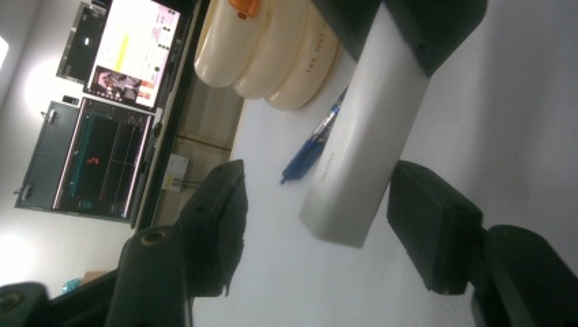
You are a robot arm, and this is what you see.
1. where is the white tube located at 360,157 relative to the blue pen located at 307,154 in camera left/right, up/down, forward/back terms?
right by 0.7 cm, down by 0.5 cm, back by 13.7 cm
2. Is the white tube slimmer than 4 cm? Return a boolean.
true
